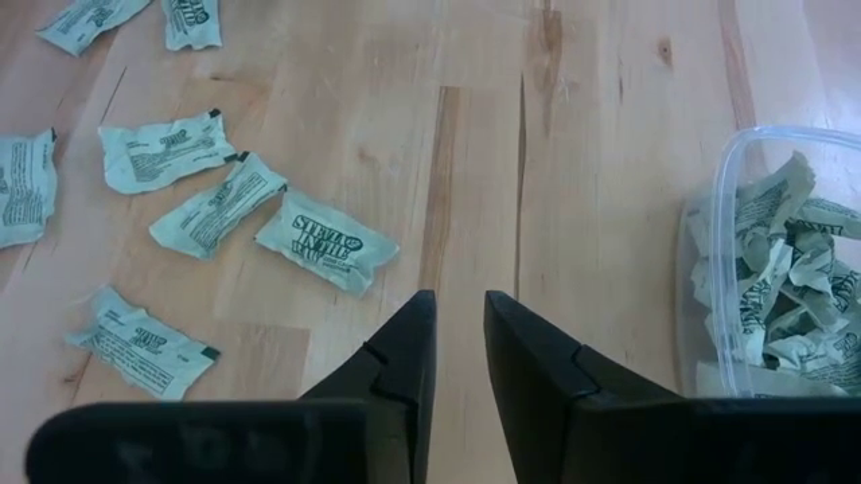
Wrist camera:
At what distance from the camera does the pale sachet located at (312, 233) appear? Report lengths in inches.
The depth is 7.7 in.

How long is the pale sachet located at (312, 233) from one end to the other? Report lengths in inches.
Best guess, 2.0 in.

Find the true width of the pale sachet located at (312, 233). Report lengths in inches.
Somewhere near 1.1 in.

